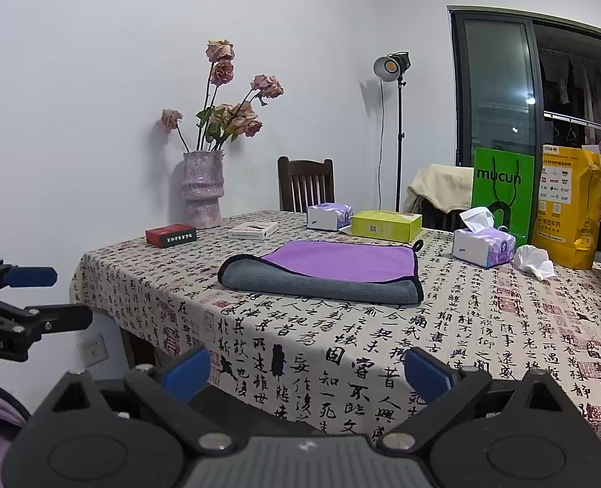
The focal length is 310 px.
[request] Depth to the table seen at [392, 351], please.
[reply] 30 centimetres
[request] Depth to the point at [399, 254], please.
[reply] 64 centimetres
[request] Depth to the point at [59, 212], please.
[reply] 65 centimetres
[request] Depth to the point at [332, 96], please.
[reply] 169 centimetres
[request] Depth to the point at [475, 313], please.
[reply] 37 centimetres
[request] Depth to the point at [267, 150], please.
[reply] 132 centimetres
